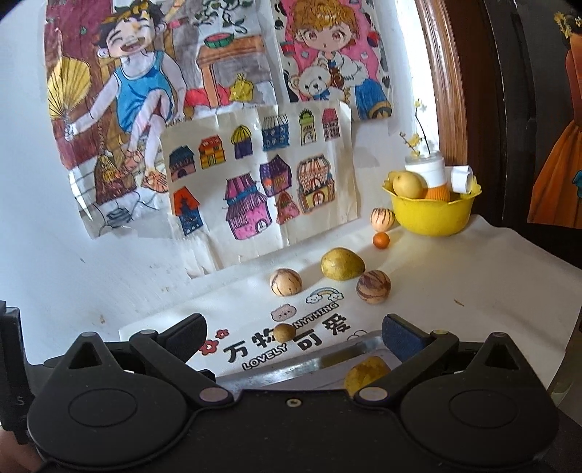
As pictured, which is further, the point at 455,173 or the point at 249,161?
the point at 455,173

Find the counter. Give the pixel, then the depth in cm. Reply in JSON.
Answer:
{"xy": [473, 277], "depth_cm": 38.0}

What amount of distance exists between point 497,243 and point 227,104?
1.841 feet

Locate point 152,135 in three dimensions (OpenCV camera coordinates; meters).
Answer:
(-0.216, -0.178, 0.351)

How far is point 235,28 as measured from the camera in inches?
13.13

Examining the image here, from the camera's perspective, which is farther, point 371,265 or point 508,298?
point 371,265

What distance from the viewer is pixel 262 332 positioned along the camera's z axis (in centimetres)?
38.3

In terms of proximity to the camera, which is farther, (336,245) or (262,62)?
(336,245)

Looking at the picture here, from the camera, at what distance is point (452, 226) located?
0.462 m

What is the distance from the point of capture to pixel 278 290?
43.3 centimetres

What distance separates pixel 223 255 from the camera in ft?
1.535

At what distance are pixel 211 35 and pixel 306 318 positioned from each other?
1.561 feet

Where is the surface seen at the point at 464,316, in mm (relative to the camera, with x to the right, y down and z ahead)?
(240, 92, 319)

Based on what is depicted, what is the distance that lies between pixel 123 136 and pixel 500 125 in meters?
0.864

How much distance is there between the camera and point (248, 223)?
477 mm

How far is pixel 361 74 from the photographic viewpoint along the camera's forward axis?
46.3cm

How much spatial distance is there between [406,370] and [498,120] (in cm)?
79.6

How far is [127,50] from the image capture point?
0.883 ft
